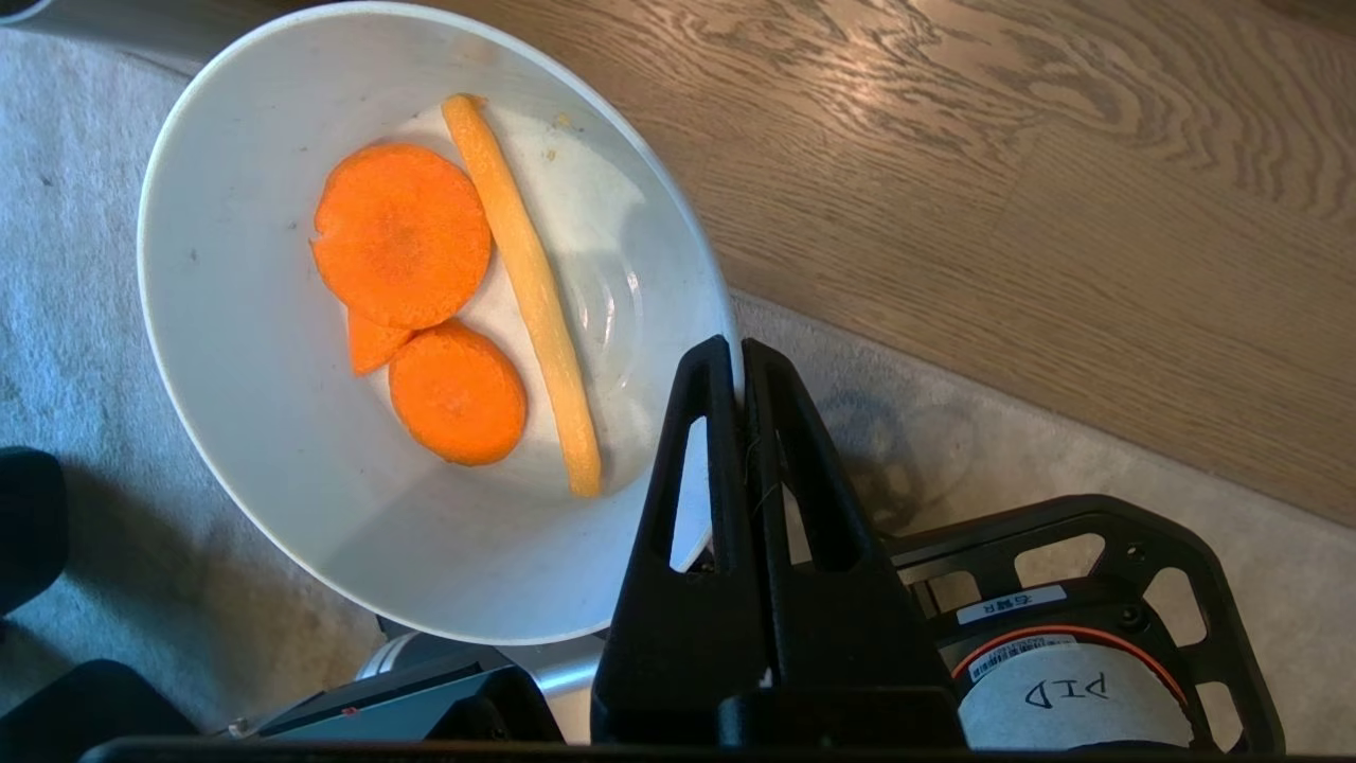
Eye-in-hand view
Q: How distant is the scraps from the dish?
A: about 56 mm
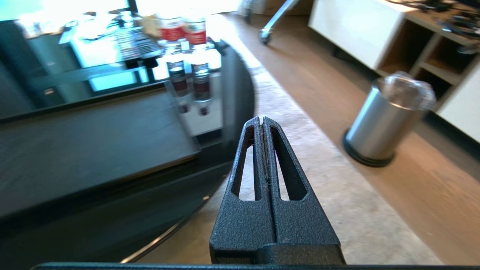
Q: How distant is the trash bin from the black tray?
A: about 927 mm
